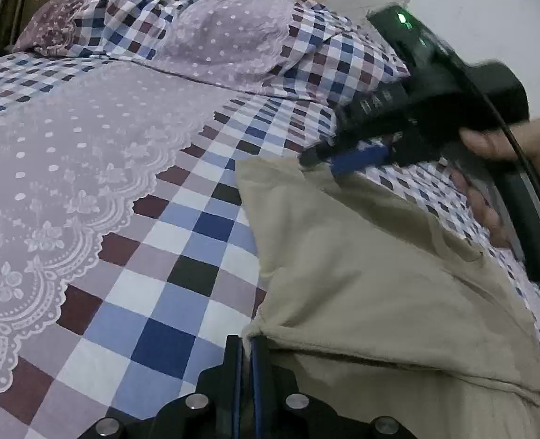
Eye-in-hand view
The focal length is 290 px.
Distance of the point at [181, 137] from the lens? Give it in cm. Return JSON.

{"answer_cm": 27.9}

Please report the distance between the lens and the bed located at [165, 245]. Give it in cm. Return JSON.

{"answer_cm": 16.1}

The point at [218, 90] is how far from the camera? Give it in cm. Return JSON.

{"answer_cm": 45.2}

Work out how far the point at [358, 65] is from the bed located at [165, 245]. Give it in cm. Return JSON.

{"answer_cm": 53.5}

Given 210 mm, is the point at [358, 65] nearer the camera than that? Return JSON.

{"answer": false}

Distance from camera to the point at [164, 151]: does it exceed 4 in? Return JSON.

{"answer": true}

